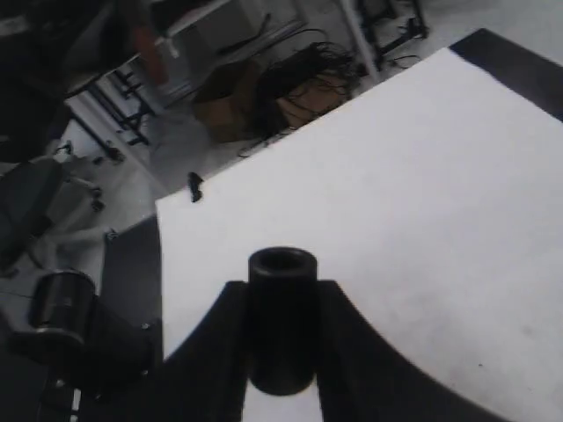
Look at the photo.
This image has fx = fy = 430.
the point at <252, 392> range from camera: 482 millimetres.
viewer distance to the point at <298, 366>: 108 millimetres.
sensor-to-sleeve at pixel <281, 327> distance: 105 millimetres.
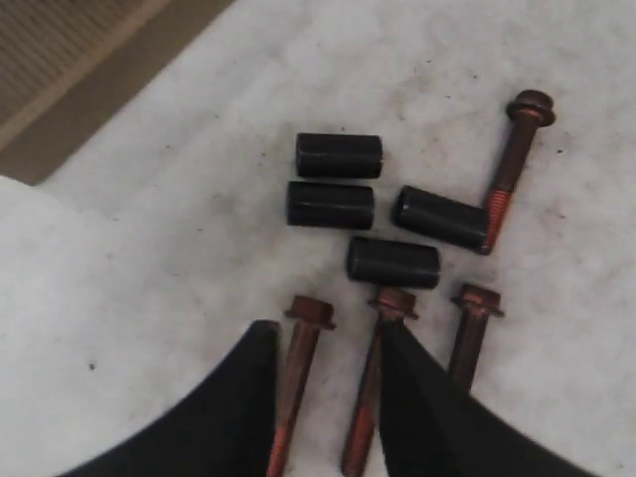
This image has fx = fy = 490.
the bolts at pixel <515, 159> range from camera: 206 millimetres.
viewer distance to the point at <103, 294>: 186 millimetres.
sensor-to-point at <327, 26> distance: 214 millimetres.
